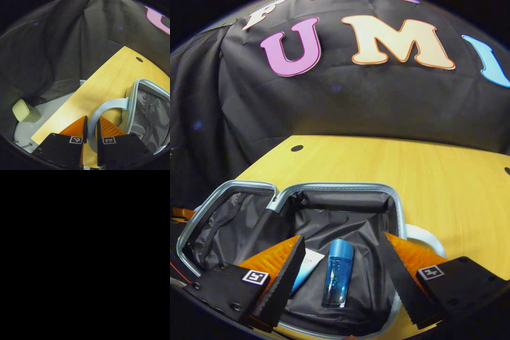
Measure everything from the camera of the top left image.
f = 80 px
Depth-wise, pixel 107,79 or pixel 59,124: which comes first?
pixel 59,124
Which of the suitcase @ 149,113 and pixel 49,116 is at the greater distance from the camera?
pixel 49,116
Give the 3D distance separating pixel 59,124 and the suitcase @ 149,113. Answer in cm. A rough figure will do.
~24cm
